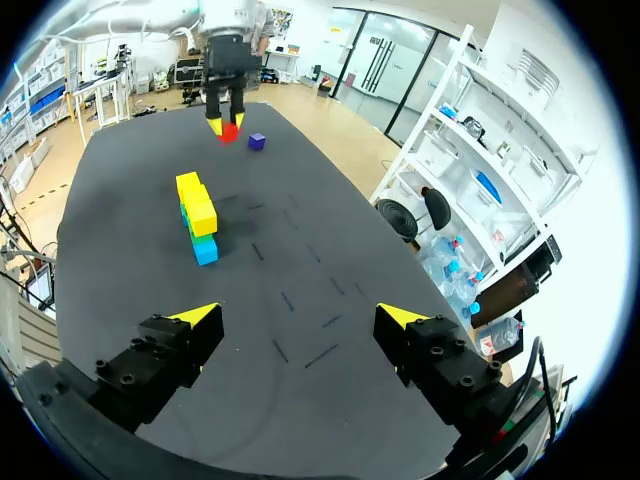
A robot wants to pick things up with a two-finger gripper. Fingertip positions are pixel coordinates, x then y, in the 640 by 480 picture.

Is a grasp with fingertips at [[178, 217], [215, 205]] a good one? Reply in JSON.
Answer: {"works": true}

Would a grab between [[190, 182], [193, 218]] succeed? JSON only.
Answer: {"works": false, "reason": "finger_hits_object"}

